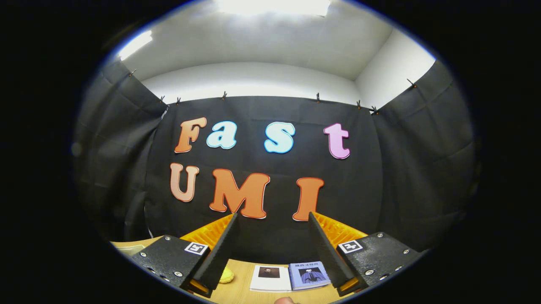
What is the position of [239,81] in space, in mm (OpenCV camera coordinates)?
(-462, -1149, 1531)

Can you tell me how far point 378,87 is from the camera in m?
1.244

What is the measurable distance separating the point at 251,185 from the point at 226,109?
775 millimetres

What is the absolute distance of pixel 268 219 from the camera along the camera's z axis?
0.760 meters

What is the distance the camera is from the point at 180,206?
2.736 feet

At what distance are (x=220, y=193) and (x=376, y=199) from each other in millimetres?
1055

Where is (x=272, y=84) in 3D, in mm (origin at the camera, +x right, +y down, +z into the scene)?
(-16, -1065, 1538)

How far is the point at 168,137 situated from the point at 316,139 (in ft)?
4.344

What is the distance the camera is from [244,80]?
5.051 feet

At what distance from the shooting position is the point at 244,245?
70.2cm

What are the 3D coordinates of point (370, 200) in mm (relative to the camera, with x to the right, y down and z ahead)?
(647, 331, 721)

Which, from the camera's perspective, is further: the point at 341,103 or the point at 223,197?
the point at 341,103

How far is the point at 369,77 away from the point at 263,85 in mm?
1647

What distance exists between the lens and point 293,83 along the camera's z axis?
1569mm

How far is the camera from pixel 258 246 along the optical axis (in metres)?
0.697

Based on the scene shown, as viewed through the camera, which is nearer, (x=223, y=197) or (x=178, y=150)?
(x=223, y=197)

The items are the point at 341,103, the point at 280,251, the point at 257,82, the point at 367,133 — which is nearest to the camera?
the point at 280,251

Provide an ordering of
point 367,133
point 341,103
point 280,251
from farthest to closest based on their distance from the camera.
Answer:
point 341,103, point 367,133, point 280,251

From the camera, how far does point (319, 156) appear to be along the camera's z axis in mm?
876

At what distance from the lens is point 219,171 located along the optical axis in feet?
2.892

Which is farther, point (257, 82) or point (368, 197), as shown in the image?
point (257, 82)

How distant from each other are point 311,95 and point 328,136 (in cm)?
93.8

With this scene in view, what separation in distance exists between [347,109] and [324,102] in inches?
8.07
